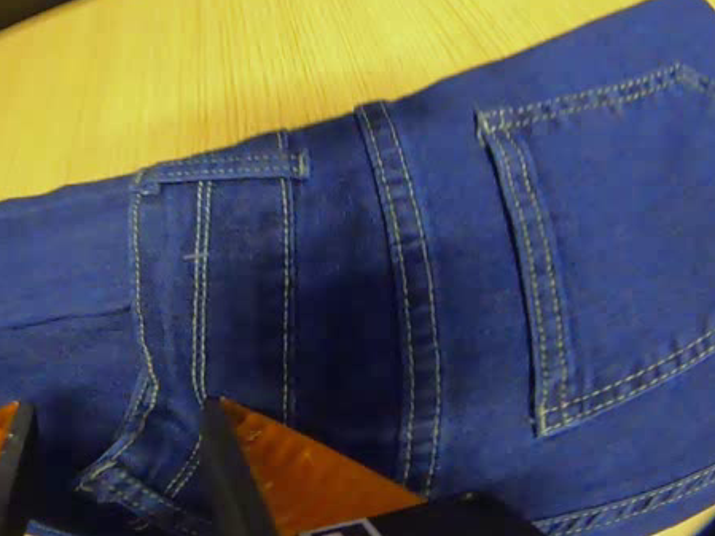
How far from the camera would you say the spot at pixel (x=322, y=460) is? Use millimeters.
120 mm
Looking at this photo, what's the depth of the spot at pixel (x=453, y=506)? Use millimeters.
94 mm
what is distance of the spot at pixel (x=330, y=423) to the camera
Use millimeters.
160 mm
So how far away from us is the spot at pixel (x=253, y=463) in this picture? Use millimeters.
117 mm
